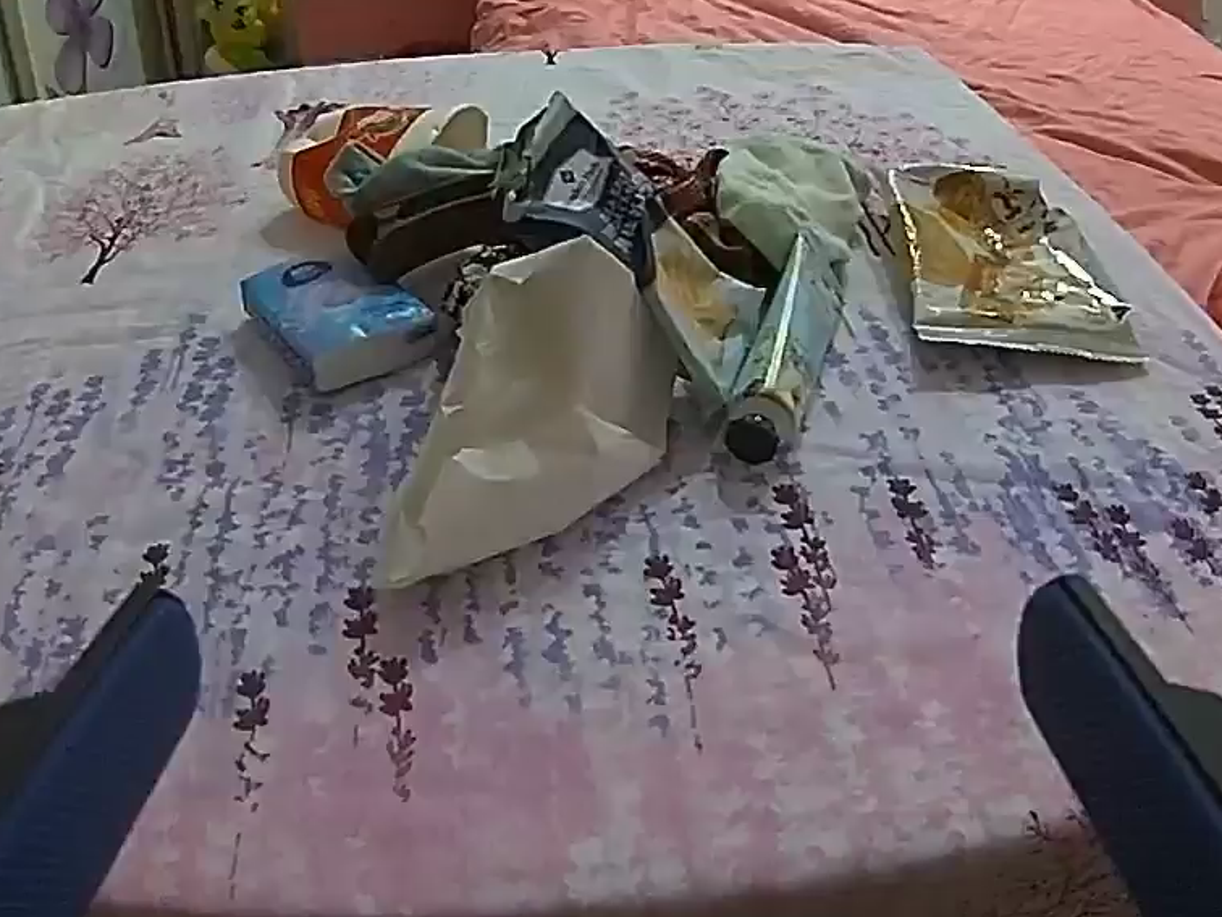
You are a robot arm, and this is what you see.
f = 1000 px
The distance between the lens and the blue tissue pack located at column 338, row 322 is 0.350 metres.
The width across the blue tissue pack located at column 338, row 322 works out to 0.058 metres.
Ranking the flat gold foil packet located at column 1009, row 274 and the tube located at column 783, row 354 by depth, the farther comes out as the flat gold foil packet.
